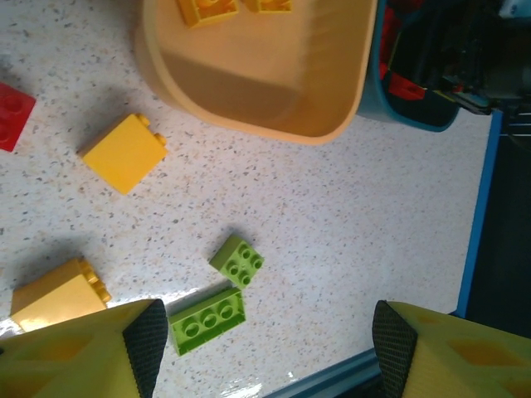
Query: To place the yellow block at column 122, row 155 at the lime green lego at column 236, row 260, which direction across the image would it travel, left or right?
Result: right
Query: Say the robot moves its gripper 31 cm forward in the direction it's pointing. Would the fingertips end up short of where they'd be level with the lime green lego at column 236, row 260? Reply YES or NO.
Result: NO
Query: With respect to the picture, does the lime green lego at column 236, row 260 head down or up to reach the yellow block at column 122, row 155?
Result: up
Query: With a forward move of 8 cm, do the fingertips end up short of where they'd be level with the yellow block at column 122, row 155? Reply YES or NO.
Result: YES
